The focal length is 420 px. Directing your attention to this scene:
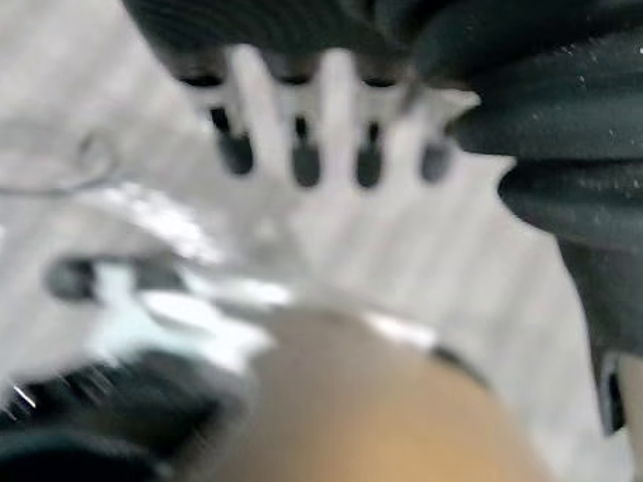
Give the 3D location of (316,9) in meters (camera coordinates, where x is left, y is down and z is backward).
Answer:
(0.001, -0.046, -0.087)

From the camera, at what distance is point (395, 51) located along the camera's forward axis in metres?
0.110

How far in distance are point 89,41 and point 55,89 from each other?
3.29 inches

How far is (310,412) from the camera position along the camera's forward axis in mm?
152

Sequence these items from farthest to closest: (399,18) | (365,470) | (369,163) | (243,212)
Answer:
1. (243,212)
2. (369,163)
3. (365,470)
4. (399,18)

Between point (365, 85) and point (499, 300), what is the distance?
54.4cm

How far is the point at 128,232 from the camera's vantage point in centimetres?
56.2

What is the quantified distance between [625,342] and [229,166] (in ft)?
0.449

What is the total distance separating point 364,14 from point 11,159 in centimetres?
65.1

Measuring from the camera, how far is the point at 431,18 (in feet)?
0.211

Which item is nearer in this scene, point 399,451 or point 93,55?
point 399,451

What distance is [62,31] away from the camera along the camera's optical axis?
0.609 meters

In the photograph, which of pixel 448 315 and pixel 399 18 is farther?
pixel 448 315

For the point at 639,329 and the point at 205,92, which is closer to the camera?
the point at 639,329

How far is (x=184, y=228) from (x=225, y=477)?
1.573ft

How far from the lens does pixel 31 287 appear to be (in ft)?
1.753

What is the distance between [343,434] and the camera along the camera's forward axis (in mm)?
138

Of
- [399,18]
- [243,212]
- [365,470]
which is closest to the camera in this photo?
[399,18]

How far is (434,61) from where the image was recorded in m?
0.069

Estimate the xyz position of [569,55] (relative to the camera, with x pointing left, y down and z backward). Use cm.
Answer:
(-3.0, -2.2, -5.3)

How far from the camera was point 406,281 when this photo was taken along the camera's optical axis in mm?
590

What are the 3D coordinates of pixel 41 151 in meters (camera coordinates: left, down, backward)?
(0.376, -0.119, -0.572)

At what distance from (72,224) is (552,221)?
1.998ft
